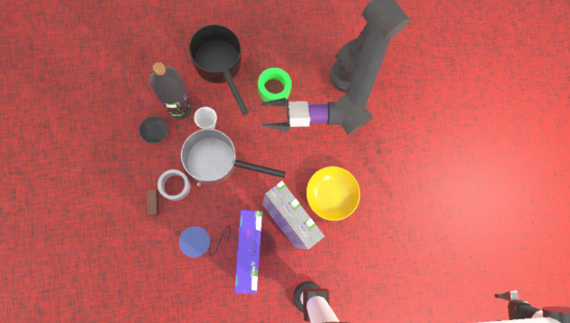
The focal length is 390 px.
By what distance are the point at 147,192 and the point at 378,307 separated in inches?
33.59

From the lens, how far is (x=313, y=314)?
865 mm

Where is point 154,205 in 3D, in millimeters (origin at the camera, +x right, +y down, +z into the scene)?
(-423, 144, 1253)

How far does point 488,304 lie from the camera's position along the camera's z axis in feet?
4.302

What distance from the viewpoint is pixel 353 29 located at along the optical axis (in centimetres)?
147.9

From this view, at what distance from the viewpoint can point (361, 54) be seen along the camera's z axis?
3.647 ft

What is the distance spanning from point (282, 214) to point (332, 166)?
1.225 feet

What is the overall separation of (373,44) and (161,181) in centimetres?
76.6

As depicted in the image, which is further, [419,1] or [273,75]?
[419,1]

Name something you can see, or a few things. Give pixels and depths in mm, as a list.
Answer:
- cup (205, 118): 1352 mm
- pot (215, 157): 1329 mm
- coaster (194, 242): 1265 mm
- bottle (170, 90): 1119 mm

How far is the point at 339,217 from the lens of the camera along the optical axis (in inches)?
50.98

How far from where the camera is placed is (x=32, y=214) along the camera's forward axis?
1243 mm

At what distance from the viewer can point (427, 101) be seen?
144.6 cm

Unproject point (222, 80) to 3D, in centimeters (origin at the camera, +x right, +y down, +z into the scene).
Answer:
(-21.9, -27.9, 137.2)

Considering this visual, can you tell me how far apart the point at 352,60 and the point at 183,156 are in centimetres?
62.1

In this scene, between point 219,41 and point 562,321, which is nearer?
point 562,321

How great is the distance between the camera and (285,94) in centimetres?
135.1

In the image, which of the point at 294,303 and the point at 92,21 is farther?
the point at 92,21
